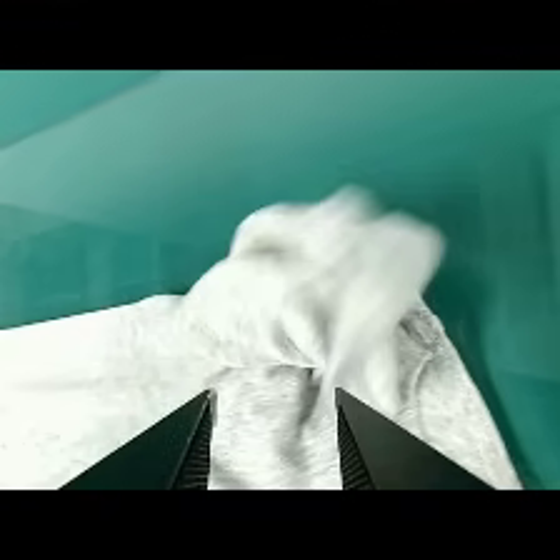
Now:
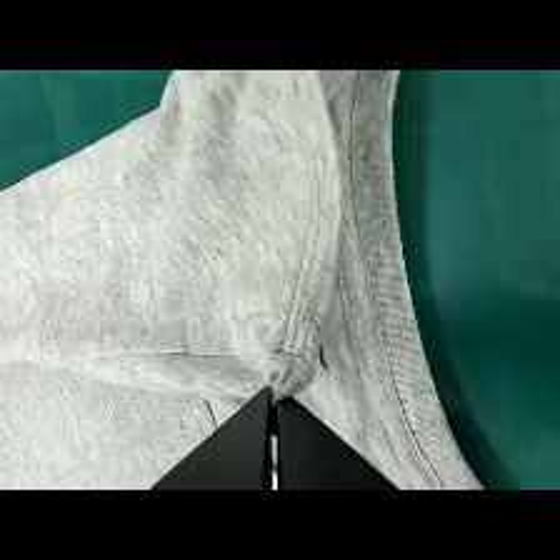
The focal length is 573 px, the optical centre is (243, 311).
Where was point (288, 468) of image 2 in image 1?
on the gripper
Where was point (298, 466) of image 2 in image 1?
on the gripper
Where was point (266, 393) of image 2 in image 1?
on the gripper
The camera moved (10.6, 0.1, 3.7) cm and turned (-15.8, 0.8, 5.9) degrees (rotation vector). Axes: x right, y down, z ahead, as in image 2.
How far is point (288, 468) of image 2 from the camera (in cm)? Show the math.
In image 1: it moves with the camera, so can't triangulate
Depth by eye ≈ 11.8 cm
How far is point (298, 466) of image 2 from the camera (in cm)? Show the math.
In image 1: it moves with the camera, so can't triangulate
Depth by eye ≈ 11.5 cm
